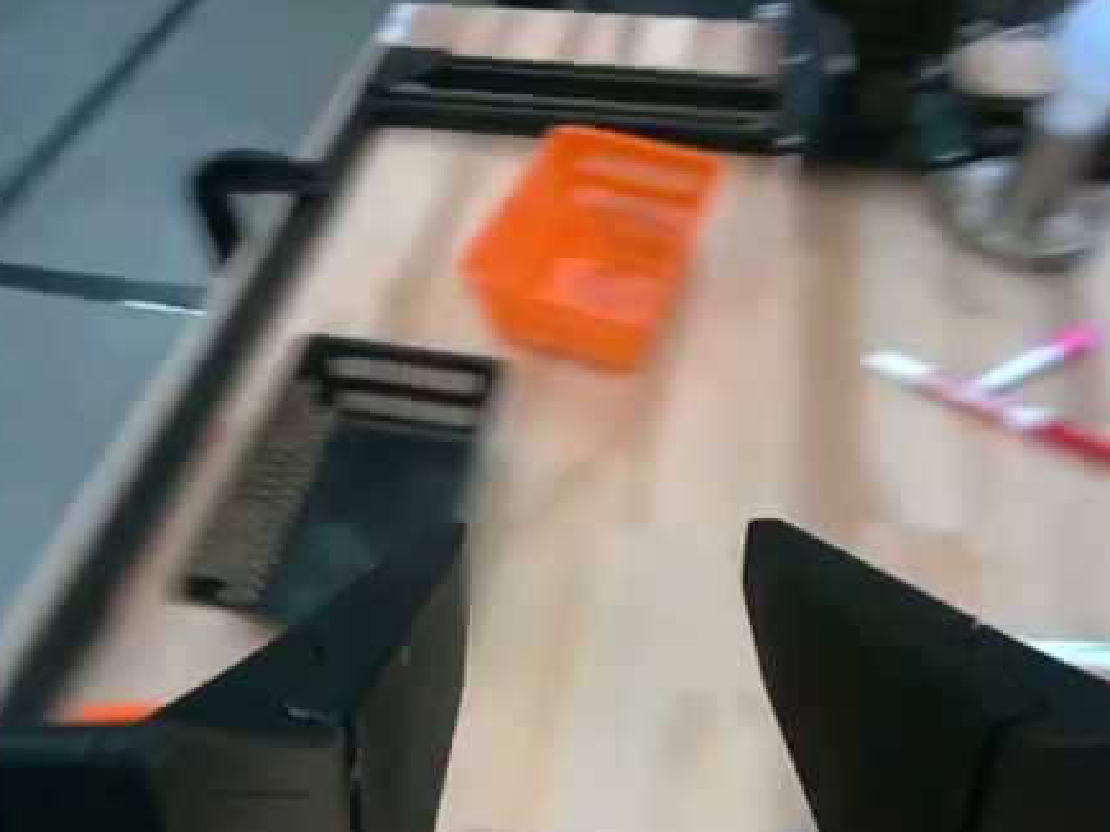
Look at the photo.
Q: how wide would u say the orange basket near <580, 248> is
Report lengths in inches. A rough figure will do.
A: about 5 in
